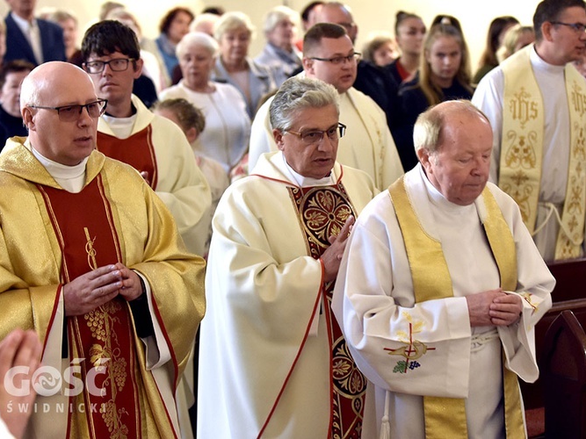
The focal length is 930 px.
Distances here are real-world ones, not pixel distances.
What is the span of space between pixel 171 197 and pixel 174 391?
1442mm

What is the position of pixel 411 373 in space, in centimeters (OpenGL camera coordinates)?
(46, -59, -359)

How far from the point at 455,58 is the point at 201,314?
11.8ft

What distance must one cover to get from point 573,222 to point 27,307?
3796mm

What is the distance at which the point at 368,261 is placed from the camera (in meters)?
3.65

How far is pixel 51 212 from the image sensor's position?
12.0ft

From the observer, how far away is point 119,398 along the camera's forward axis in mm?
3691

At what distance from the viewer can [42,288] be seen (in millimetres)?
3500

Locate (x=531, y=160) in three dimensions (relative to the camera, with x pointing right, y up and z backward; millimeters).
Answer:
(1507, 375, -5898)

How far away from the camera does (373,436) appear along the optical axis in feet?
12.7

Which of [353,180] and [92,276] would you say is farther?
[353,180]

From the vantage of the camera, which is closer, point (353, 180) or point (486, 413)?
point (486, 413)

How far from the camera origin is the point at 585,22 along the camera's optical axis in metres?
5.79

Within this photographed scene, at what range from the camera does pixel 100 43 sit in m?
4.88

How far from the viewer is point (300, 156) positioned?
423 cm

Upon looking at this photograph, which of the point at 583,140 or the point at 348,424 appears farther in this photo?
the point at 583,140

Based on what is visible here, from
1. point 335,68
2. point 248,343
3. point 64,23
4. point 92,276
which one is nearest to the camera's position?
point 92,276

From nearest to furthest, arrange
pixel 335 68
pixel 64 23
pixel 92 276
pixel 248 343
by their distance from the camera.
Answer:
1. pixel 92 276
2. pixel 248 343
3. pixel 335 68
4. pixel 64 23

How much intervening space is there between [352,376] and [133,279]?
119cm

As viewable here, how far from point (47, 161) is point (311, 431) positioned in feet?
5.39

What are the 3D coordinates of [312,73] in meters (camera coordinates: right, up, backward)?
(0.11, 0.87, -5.53)

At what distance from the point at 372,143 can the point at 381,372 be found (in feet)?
7.39

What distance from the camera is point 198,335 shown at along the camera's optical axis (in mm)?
5919
